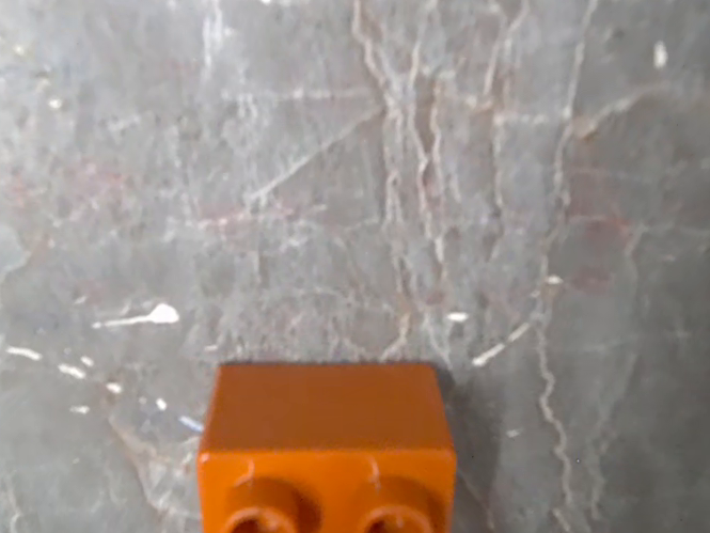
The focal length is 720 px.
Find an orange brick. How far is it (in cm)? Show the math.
Pixel: (324, 448)
Edges: (199, 467), (455, 467)
Span in the image = 455 - 199 = 256 px
Real span: about 3.2 cm
Distance from the camera = focal length * real span / span in the image = 720 * 3.2 / 256 = 9.0 cm
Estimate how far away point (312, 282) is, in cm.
9.8
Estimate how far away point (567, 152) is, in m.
0.09
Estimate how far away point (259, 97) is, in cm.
8.8
